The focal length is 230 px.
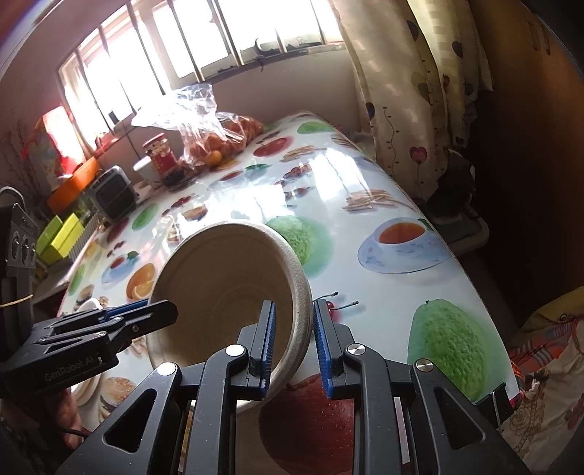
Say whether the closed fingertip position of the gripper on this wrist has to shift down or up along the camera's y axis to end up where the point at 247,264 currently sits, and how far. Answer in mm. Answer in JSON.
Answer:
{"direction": "up", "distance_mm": 24}

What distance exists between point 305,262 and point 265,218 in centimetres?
9.9

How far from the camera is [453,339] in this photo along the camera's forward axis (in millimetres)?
124

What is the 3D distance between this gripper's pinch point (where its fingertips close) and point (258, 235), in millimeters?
54

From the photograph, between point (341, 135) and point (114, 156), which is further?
point (114, 156)

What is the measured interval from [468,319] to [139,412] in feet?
0.672

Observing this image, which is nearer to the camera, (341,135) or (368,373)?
(368,373)

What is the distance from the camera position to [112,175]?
0.425 meters

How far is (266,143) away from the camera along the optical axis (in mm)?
498

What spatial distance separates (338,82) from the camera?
1.886ft

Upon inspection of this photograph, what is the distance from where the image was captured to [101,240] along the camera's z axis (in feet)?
1.470

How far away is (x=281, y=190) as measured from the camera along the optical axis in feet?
1.060

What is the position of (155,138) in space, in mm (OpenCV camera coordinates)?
(-328, -265, 422)

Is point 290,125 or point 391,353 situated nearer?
point 391,353

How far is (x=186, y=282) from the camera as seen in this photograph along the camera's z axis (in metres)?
0.170

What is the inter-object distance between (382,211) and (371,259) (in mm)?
68

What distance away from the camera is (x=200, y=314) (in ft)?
0.563

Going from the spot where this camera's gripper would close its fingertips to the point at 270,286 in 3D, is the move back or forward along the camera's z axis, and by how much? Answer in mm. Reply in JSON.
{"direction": "forward", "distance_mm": 33}

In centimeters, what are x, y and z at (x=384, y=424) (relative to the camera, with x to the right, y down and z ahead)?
(2.5, 4.7, 4.3)

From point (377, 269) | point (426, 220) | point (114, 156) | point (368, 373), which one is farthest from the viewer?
point (114, 156)

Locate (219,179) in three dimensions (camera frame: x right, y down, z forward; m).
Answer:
(-0.145, -0.138, 0.423)

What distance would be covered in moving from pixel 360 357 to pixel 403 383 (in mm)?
20

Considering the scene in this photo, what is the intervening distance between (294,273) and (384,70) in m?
0.495

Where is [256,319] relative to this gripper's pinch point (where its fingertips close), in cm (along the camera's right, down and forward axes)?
(-2.8, 1.8, 3.5)

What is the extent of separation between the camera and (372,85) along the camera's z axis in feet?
1.255

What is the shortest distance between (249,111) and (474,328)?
2.483 ft

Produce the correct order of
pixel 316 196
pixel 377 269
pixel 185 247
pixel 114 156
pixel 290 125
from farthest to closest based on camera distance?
1. pixel 114 156
2. pixel 290 125
3. pixel 316 196
4. pixel 377 269
5. pixel 185 247
